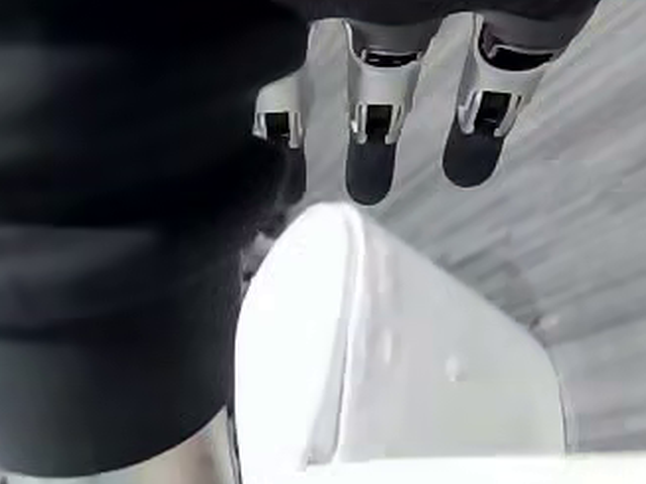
Would you say pixel x=579, y=139 is behind pixel x=354, y=303, depth-wise, from the camera's view?
Yes

how far pixel x=354, y=303 from pixel x=212, y=344
657 millimeters

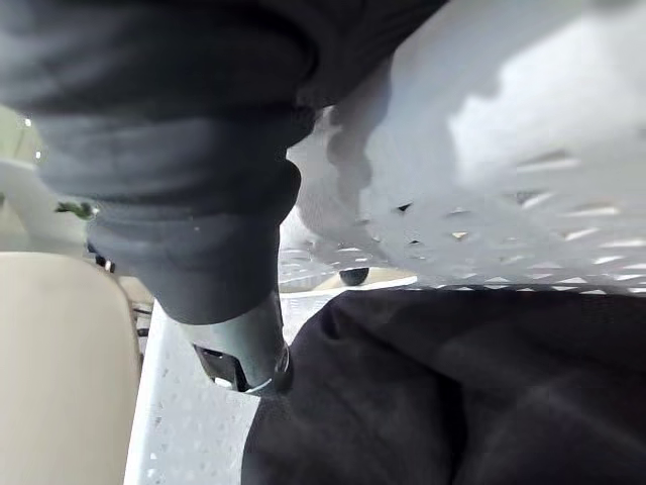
Would you say pixel x=193, y=386 is behind pixel x=259, y=308, depth-wise, from the camera's view?
Yes

how far pixel x=23, y=390 from pixel x=193, y=386
214 millimeters

